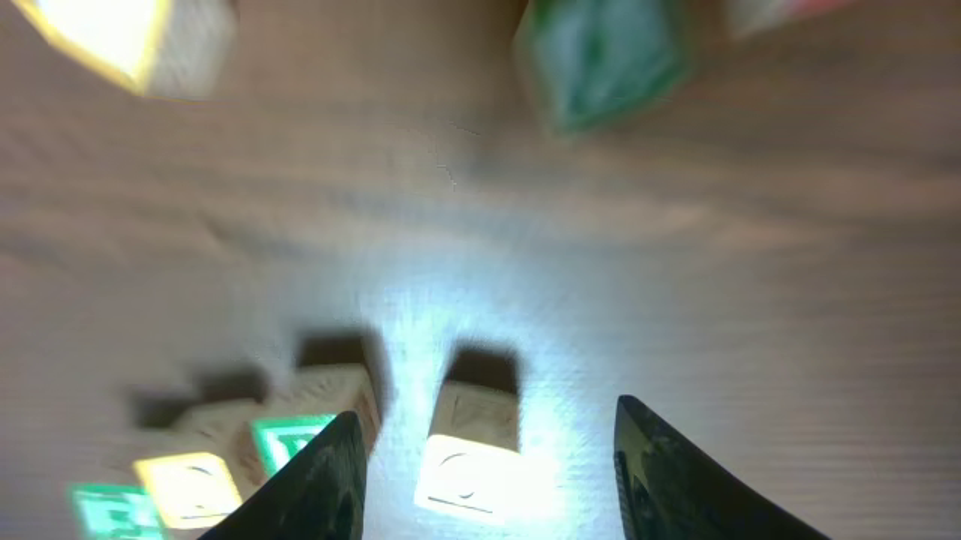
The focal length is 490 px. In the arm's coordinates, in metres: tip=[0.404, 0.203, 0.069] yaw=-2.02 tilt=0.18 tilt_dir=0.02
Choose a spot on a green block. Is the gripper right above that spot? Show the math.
Green block: at (114, 509)
Going straight down, the gripper lands at: (495, 310)
Gap right in the picture ≈ -0.133 m
Gap up in the picture ≈ -0.071 m
Picture right, in the arm's axes = (cos(yaw), sin(yaw)) = (cos(-2.02), sin(-2.02)) = (-0.434, -0.901)
Picture up, in the arm's axes = (-sin(yaw), cos(yaw)) = (0.901, -0.434)
Move = gap right · picture right + gap up · picture up = -0.133 · (-0.434, -0.901) + (-0.071) · (0.901, -0.434) = (-0.006, 0.151) m
New position = tip + move = (0.404, 0.203) + (-0.006, 0.151) = (0.398, 0.354) m
Distance to move = √((-0.006)² + 0.151²) = 0.151 m
Lined up (within 0.02 m)? 0.151 ≥ 0.02, so no
